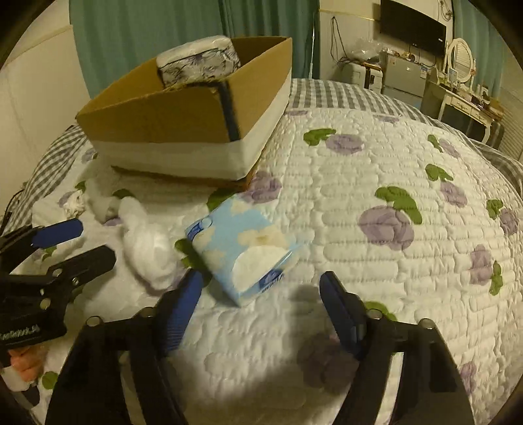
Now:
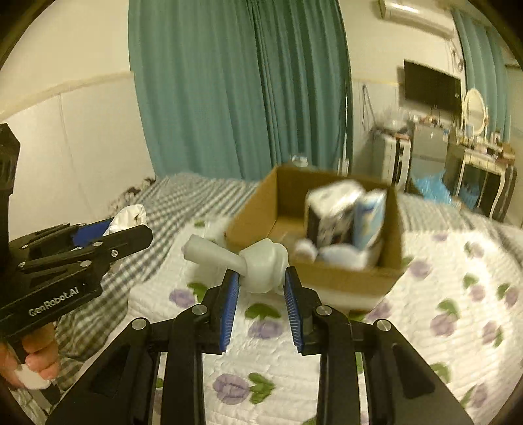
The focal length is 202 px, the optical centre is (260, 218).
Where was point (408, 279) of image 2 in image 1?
[322, 152]
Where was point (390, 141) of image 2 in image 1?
[359, 69]
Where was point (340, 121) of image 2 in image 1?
[306, 50]
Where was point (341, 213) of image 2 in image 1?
[185, 58]
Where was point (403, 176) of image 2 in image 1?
hidden
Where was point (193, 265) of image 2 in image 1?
[85, 168]
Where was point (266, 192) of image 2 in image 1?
[143, 76]
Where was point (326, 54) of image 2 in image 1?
out of view
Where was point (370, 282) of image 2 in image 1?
[180, 107]
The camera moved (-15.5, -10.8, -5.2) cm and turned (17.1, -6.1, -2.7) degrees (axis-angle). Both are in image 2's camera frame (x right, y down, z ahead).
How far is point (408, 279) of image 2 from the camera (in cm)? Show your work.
In image 1: (322, 152)
Lens distortion: too large to triangulate
Depth by eye ≈ 25.9 cm
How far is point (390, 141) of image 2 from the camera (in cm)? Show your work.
In image 1: (359, 69)
Lens distortion: too large to triangulate
Depth by eye ≈ 131.9 cm
